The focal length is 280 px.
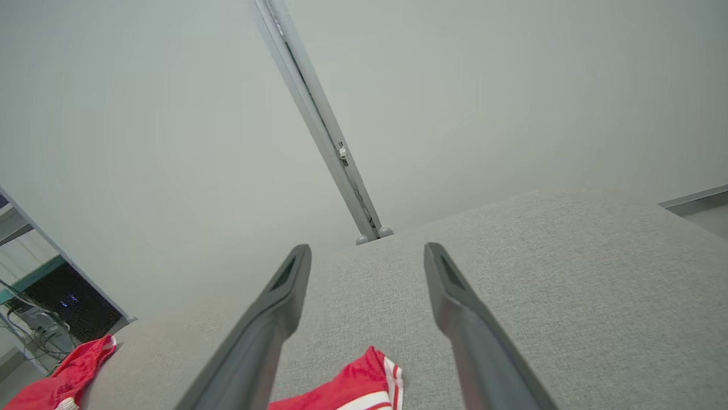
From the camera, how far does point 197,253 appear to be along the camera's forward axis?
2.866ft

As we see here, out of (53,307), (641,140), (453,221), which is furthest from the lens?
(53,307)

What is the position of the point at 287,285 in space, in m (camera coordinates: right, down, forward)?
(-0.023, 0.017, 0.084)

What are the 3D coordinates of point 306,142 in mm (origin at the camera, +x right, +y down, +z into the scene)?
(-143, -211, 690)

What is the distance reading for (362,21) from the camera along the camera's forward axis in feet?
1.866

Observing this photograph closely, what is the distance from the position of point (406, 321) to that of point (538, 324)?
0.119 m

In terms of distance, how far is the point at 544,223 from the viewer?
35.3 centimetres

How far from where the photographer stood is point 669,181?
2.145 ft

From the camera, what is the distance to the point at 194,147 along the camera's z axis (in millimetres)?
713

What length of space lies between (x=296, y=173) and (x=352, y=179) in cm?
14.6

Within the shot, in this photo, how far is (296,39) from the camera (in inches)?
23.45

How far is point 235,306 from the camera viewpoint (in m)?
0.468

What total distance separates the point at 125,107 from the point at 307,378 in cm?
80.6

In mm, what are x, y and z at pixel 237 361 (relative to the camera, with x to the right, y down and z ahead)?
(-28, 30, 62)

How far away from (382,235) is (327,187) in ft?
0.666

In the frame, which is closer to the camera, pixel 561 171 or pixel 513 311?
pixel 513 311

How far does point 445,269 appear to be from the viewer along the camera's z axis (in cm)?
9.4

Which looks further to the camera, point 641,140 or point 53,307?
point 53,307

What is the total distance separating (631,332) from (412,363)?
0.558 feet

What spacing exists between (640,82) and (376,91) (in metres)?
0.564

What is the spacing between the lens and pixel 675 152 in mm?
620

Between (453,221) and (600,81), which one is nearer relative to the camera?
(453,221)

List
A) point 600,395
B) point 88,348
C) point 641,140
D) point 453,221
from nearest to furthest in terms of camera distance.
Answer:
point 600,395, point 453,221, point 88,348, point 641,140
